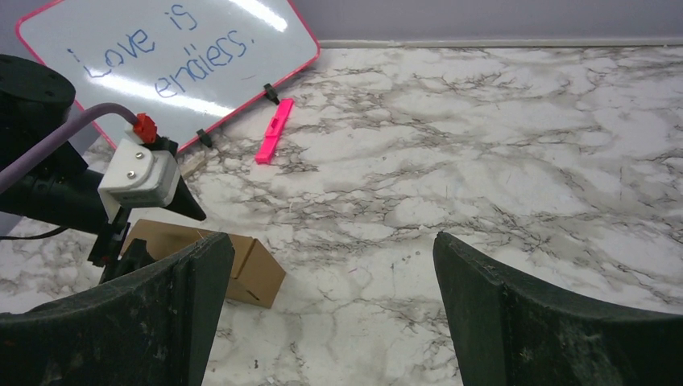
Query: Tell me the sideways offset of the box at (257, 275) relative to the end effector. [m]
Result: 0.093 to the left
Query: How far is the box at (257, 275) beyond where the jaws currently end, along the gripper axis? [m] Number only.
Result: 0.105
